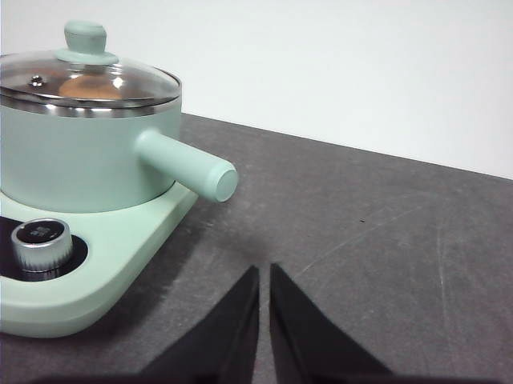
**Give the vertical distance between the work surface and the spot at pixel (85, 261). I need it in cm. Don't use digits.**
five centimetres

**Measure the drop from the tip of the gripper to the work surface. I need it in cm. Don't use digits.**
fourteen centimetres

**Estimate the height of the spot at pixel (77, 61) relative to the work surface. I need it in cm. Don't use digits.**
sixteen centimetres

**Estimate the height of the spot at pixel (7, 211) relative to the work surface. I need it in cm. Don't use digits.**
five centimetres

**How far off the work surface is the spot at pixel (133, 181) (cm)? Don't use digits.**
eight centimetres

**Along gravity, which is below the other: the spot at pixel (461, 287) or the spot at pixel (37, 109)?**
the spot at pixel (461, 287)

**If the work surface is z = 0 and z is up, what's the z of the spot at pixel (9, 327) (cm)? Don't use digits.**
four centimetres

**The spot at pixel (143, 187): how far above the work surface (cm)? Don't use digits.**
seven centimetres

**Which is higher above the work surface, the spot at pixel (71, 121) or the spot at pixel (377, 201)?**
the spot at pixel (71, 121)

